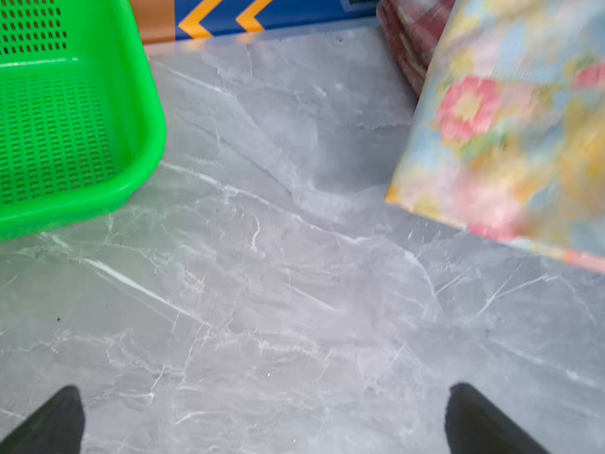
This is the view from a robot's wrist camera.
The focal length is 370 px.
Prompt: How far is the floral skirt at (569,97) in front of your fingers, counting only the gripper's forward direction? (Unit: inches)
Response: 7.3 inches

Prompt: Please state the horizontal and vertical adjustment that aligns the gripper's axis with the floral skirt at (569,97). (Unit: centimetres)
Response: Right by 20.4 centimetres / up by 2.9 centimetres

